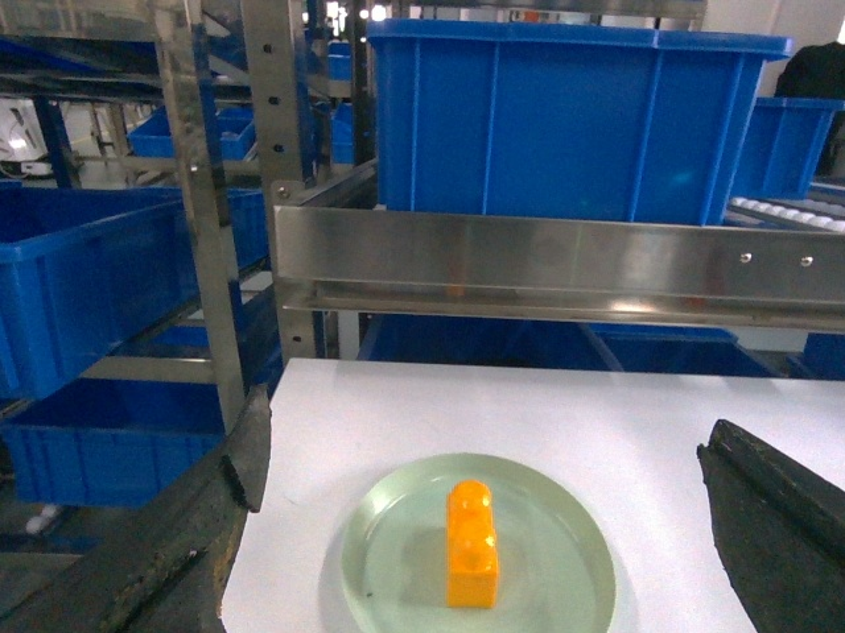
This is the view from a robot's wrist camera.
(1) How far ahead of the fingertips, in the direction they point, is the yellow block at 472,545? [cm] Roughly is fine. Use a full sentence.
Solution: Along the tool axis, the yellow block at 472,545 sits beyond the tool tip by 13 centimetres.
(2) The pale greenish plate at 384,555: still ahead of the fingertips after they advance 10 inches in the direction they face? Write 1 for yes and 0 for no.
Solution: 0
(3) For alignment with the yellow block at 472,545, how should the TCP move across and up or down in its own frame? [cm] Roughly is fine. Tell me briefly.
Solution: Shift 2 centimetres to the right and 21 centimetres down.
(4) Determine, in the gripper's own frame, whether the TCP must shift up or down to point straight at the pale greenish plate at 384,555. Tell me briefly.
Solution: Shift down.
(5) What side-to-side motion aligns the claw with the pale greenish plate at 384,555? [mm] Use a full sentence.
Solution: Centering the tool tip on the pale greenish plate at 384,555 calls for a sideways translation of 41 millimetres to the left.
